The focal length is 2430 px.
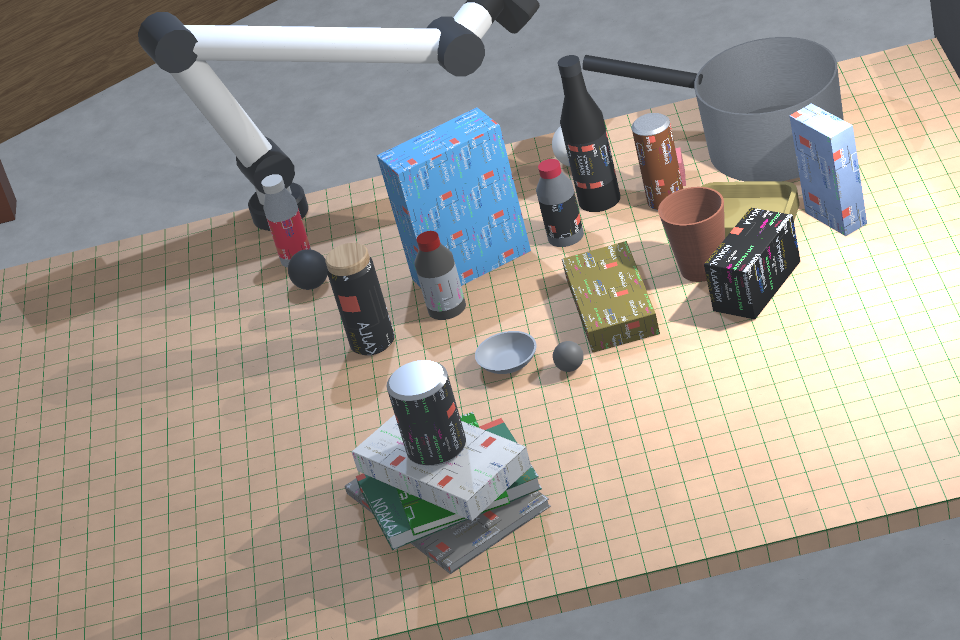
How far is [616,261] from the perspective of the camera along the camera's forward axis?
323.7 cm

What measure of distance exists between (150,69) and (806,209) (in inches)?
110.71

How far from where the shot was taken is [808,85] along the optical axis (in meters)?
3.473

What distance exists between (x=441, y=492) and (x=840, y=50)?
8.423 ft

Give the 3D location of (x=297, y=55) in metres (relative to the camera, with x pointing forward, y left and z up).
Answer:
(3.365, 0.253, 0.367)

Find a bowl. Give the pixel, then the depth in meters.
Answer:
(506, 352), 3.181 meters

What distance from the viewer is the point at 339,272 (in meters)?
3.165

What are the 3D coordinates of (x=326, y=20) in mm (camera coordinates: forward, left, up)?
(5782, 366, 714)

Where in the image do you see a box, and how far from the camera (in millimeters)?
[828,169], 3182 millimeters

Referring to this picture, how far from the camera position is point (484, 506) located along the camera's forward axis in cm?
287.0

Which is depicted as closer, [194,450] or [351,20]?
[194,450]

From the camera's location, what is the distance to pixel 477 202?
10.761 ft

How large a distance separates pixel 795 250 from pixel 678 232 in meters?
0.159

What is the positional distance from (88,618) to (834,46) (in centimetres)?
273.9

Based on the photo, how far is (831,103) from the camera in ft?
10.959

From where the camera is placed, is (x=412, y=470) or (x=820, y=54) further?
(x=820, y=54)

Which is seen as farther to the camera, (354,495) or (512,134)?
(512,134)

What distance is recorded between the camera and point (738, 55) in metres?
3.463

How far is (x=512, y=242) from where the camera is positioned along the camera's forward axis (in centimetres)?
333.9
